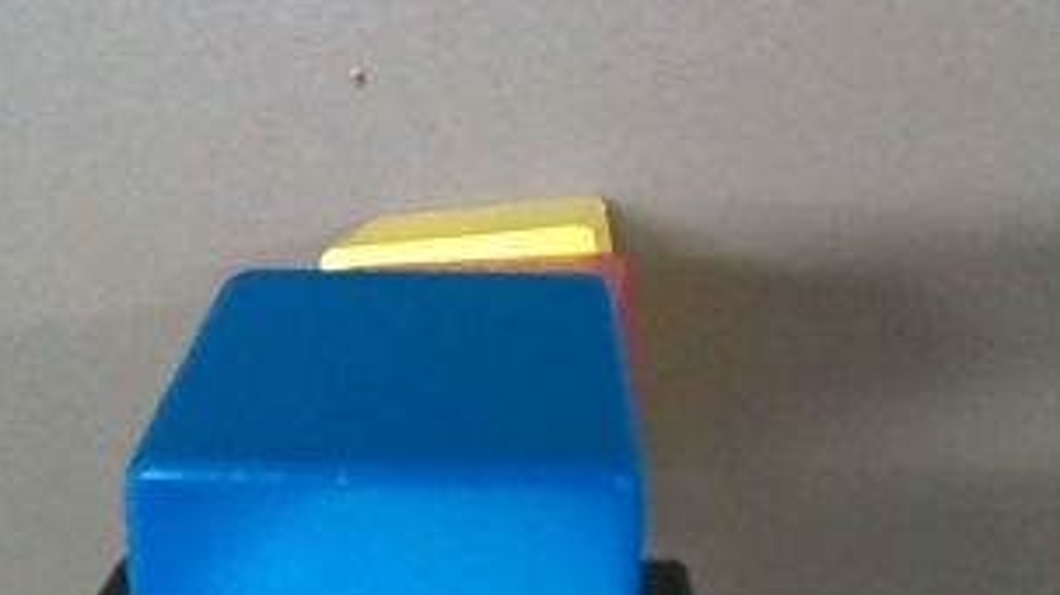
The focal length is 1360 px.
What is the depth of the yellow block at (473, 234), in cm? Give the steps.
Physical size ≈ 5.6 cm
Edge pixels: (332, 247), (611, 223)
Size in the image = sqrt((611 - 332)^2 + (247 - 223)^2) = 280 px
Depth = focal length * physical size / size in the image = 1360 * 5.6 / 280 = 27.2 cm
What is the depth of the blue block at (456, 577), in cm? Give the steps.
Physical size ≈ 4.9 cm
Edge pixels: (131, 577), (638, 577)
Size in the image = 638 - 131 = 507 px
Depth = focal length * physical size / size in the image = 1360 * 4.9 / 507 = 13.1 cm
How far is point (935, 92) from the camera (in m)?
0.271
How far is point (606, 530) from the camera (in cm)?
12.8
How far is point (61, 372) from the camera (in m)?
0.297
